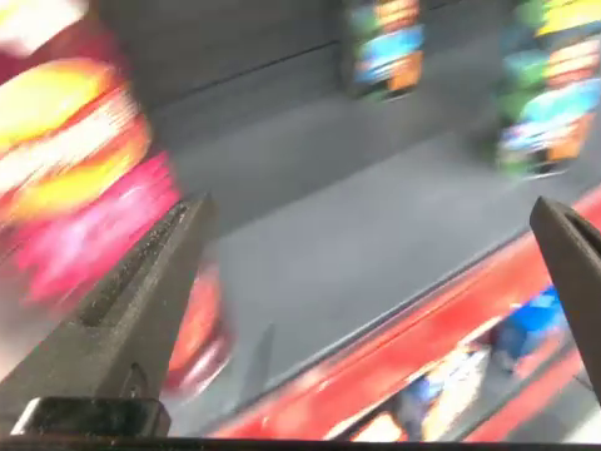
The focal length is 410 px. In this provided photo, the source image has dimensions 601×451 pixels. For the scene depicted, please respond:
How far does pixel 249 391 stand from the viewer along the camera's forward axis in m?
0.22

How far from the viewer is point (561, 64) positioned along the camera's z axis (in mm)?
278

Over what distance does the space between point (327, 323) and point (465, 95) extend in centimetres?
33.3

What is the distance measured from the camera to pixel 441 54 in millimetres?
529

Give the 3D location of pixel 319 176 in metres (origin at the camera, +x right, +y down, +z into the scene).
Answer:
(0.018, -0.043, 0.355)

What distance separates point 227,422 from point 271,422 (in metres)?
0.02

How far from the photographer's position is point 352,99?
1.519 feet

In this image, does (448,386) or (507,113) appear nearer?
(507,113)

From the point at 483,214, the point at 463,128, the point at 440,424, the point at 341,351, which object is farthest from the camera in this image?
the point at 440,424

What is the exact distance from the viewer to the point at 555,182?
1.055ft

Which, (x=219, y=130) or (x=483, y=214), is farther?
(x=219, y=130)

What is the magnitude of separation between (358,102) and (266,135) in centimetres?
11.7

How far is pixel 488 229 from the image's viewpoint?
28.7 centimetres

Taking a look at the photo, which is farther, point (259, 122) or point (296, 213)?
point (259, 122)

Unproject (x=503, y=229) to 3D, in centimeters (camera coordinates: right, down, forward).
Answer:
(14.9, 0.3, 28.6)

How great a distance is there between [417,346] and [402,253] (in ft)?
0.21

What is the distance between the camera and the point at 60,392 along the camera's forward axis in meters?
0.07

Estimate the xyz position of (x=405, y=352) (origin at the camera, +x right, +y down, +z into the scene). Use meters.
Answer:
(0.064, 0.077, 0.243)

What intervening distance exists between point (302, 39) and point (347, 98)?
0.259 feet

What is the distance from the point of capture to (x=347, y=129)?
1.360ft

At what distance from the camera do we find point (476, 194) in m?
0.32

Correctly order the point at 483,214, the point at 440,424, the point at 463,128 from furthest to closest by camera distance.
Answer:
1. the point at 440,424
2. the point at 463,128
3. the point at 483,214

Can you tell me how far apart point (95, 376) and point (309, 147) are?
0.34 meters
